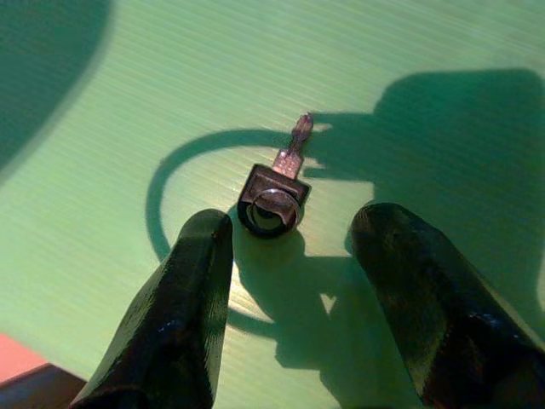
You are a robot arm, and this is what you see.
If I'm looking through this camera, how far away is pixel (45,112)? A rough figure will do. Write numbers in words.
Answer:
One hundred thirty-five millimetres
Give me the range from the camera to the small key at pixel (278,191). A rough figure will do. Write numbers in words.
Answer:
One hundred twelve millimetres
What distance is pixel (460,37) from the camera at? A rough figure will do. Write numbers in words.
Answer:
One hundred nine millimetres
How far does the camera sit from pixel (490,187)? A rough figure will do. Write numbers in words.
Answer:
One hundred seven millimetres
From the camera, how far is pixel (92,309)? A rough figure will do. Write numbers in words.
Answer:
One hundred thirty-two millimetres
